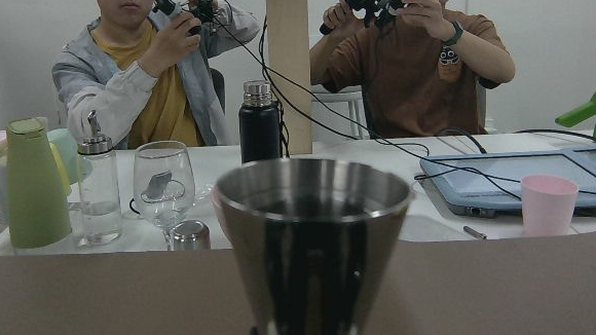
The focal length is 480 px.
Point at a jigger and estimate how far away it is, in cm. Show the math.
Position in the image: (313, 244)
Endpoints: (233, 249), (394, 249)
Size in the image = 394 − 233 = 161 px
True size ≈ 4.7 cm
Distance = focal length × true size / size in the image = 480 × 4.7 / 161 = 14.0 cm
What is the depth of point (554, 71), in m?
2.466
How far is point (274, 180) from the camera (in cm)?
17.4
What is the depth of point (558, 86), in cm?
248.2
